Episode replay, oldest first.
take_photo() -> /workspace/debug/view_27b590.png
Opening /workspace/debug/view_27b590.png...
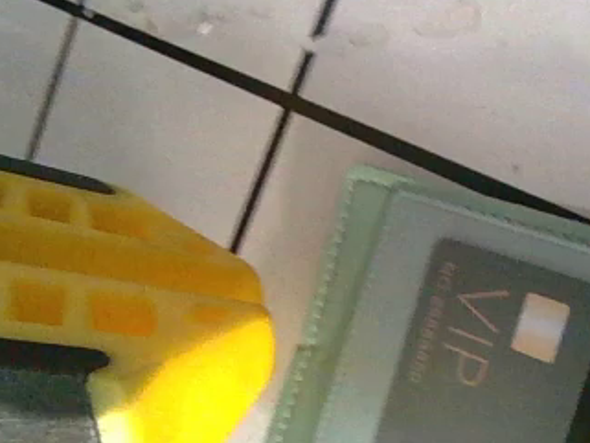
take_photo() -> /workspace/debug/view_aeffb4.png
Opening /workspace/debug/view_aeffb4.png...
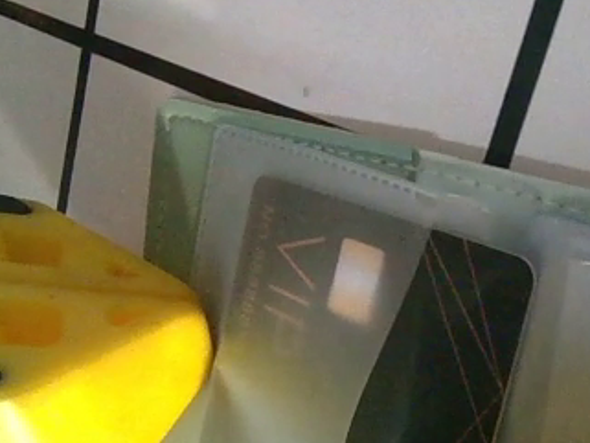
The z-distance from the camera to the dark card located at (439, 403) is 9.8 cm.
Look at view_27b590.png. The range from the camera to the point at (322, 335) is 16.8 cm.
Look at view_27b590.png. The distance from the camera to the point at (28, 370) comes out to 9.6 cm.
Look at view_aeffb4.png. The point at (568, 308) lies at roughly 8.6 cm from the camera.
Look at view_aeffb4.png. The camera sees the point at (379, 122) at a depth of 10.9 cm.
